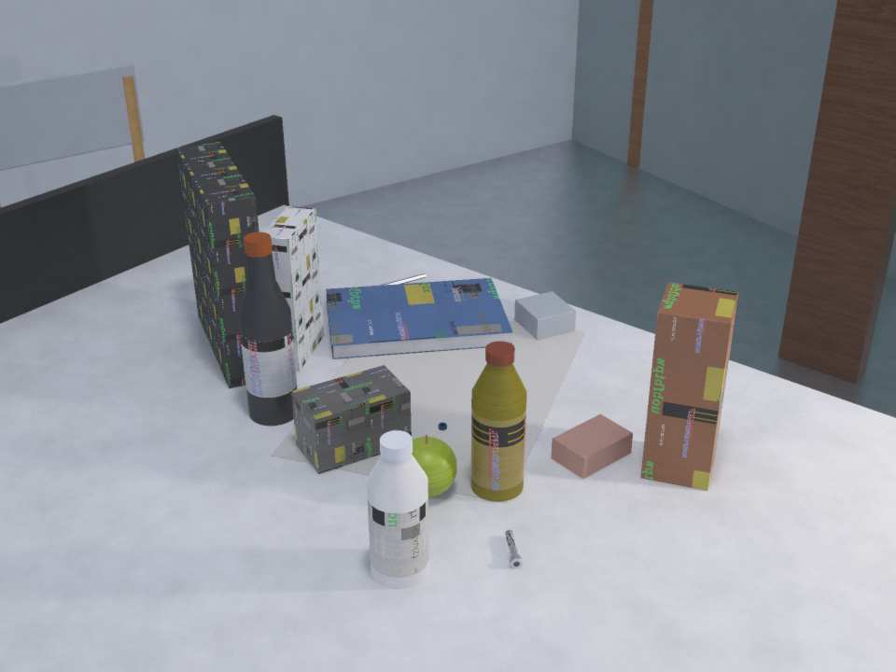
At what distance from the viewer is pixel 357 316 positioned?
59.30 inches

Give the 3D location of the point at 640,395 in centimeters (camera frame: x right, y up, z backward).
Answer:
(23.8, -7.3, -137.3)

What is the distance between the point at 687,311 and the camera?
112.4cm

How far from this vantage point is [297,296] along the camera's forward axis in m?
1.383

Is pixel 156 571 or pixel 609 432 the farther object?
pixel 609 432

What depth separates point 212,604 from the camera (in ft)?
3.462

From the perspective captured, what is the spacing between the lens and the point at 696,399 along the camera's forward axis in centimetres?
115.5

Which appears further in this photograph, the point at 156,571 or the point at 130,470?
the point at 130,470

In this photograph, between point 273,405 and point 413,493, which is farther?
point 273,405

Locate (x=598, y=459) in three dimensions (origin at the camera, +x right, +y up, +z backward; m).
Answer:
(0.167, -0.137, -1.228)

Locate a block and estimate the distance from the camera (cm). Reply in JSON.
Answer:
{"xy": [592, 446], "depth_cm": 122.8}

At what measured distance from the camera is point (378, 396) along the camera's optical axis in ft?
4.050

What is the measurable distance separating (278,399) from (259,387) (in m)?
0.028

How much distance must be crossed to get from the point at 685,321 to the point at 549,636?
0.339 metres

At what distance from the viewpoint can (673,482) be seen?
3.980 feet

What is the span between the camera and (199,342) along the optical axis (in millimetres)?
1492

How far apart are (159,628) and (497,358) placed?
16.25 inches

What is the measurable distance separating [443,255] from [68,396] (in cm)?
249.3
